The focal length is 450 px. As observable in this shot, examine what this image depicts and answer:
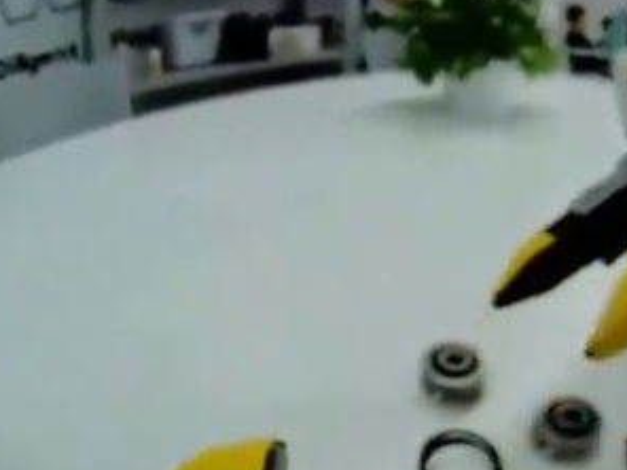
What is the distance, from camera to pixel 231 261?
16.96 inches

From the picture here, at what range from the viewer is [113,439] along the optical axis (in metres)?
0.253

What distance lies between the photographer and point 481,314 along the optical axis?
32.9 centimetres

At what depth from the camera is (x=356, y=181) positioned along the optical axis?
23.17 inches

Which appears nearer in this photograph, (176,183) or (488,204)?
(488,204)

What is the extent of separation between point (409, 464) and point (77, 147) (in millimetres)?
921

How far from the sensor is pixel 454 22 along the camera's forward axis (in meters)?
0.771

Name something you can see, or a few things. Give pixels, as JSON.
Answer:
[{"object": "rings", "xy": [458, 468]}]

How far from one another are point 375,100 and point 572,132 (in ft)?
1.514

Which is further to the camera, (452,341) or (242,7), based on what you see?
(242,7)

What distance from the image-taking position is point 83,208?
1.897 feet

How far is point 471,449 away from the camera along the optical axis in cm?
22.5

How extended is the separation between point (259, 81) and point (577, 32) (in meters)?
2.521

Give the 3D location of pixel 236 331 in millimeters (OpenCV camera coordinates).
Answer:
(-62, 72, 341)

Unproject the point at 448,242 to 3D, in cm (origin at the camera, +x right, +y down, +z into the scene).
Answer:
(13.2, 0.7, 43.1)

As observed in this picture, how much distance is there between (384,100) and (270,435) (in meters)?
0.915

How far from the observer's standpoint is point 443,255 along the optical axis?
410 millimetres

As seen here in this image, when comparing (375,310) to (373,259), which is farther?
(373,259)
